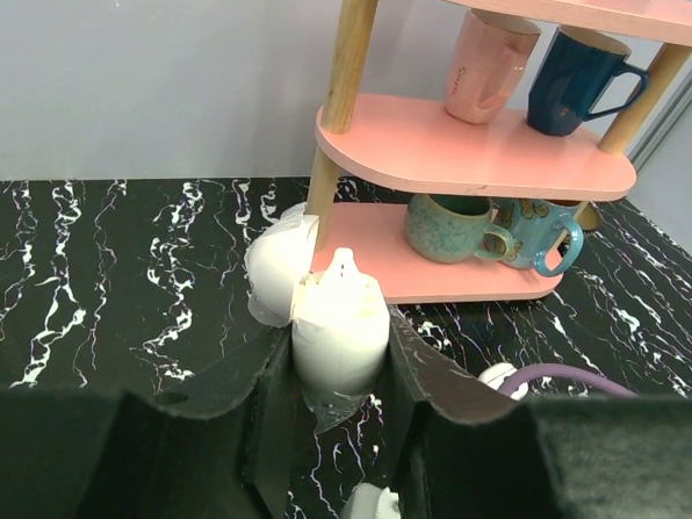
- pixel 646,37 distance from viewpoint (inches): 14.5
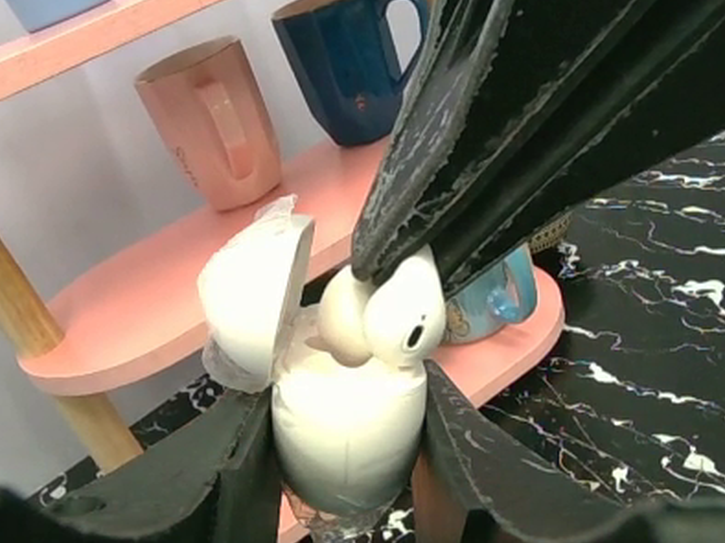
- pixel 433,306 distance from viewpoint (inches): 4.2
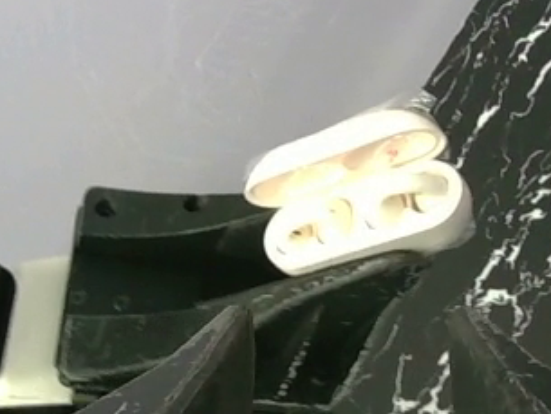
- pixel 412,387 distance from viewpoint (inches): 23.7
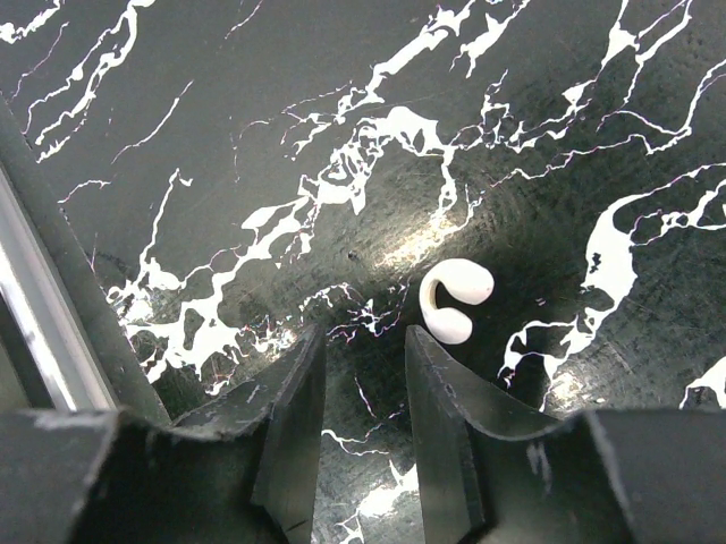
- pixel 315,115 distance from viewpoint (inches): 6.8
